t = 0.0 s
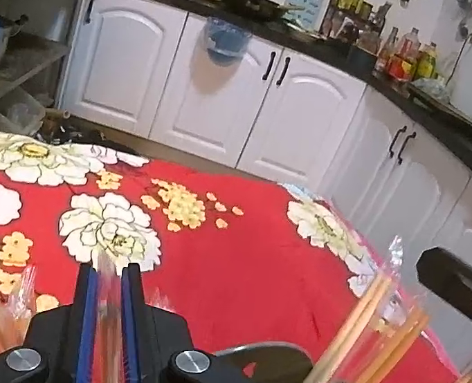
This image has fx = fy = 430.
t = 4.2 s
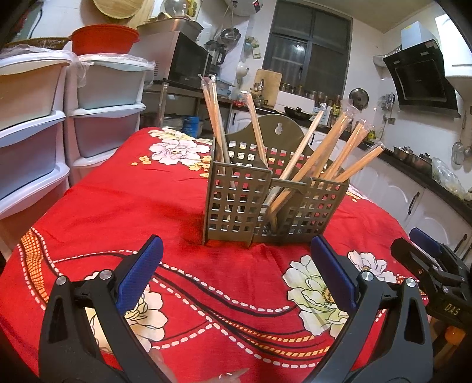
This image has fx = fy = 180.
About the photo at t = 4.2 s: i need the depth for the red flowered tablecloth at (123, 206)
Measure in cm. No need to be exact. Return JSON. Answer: {"answer_cm": 23}
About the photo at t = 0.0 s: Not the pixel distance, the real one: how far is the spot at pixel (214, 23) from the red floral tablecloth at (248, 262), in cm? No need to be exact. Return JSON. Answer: {"answer_cm": 131}
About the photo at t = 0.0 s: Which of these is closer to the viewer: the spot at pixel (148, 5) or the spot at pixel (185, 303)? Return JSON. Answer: {"answer": "spot at pixel (185, 303)"}
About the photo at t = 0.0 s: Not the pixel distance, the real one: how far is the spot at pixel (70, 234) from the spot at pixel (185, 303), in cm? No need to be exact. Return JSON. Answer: {"answer_cm": 13}
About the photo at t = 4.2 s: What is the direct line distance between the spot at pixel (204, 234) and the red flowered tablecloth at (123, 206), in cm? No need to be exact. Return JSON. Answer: {"answer_cm": 13}
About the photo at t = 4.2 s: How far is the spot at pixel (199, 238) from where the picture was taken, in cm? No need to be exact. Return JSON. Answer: {"answer_cm": 22}
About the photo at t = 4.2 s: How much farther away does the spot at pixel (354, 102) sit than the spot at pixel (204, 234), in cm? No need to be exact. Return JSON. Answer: {"answer_cm": 160}
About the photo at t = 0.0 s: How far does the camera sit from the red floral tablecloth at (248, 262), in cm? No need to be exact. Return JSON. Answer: {"answer_cm": 49}
